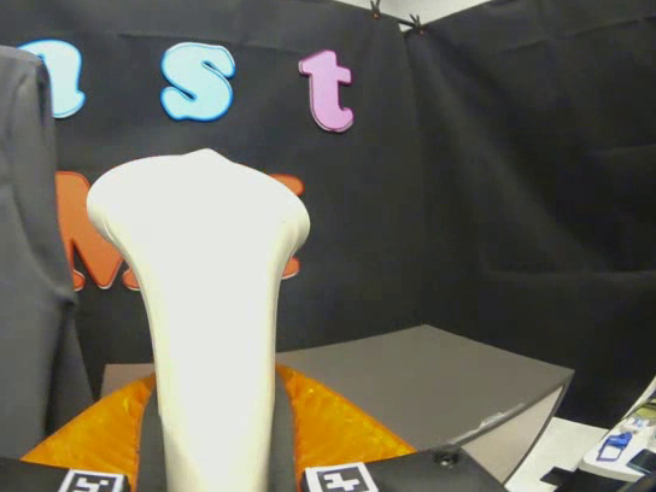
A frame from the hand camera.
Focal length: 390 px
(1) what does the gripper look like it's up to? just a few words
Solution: holding up a white handheld tool, maybe to steam clothes
(2) Point <288, 421> and the grey boxy table at <437, 382>: how much farther off is the second one? Reply in plain English.
Solution: My estimate is 38.9cm.
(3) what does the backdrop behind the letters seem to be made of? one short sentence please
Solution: it looks like it's made of black cloth.
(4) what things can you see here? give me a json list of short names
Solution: ["white handheld object with a wide head", "orange gripper fingers", "black and white square markers", "black cloth backdrop", "letter cutouts", "grey boxy surface", "dark grey hanging fabric", "clips"]
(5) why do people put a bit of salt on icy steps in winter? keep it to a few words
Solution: to help melt the ice
(6) Depth to point <370, 135>, please. Reply in plain English.
Solution: That's 126.5cm.
(7) What's the distance from my viewpoint to point <174, 415>? Reply in plain English.
Solution: Its depth is about 10.0cm.
(8) Say the depth of point <203, 288>. Reply in plain English.
Solution: Depth: 11.5cm.
